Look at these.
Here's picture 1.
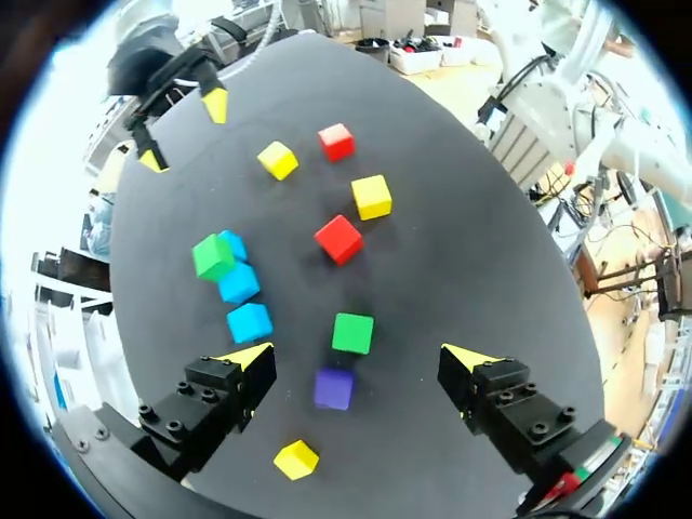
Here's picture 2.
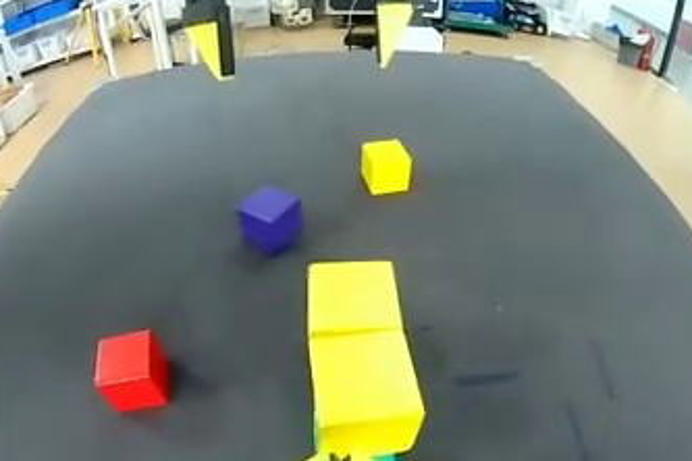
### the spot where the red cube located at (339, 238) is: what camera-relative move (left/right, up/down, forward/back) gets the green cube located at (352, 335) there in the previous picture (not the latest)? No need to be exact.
left: 11 mm, up: 81 mm and forward: 20 mm

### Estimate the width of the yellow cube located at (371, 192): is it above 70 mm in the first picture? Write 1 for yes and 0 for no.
0

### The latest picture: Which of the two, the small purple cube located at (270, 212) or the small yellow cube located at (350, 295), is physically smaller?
the small yellow cube

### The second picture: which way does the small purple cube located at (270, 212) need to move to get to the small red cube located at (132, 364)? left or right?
left

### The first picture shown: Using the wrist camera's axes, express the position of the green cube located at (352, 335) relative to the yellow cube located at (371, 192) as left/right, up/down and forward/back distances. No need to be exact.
left: 18 mm, down: 125 mm and back: 25 mm

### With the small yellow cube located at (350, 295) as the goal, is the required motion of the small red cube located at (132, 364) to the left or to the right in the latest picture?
right

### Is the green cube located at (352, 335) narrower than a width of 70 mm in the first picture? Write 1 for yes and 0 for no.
1

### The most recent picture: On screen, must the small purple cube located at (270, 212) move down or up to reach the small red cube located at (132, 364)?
down

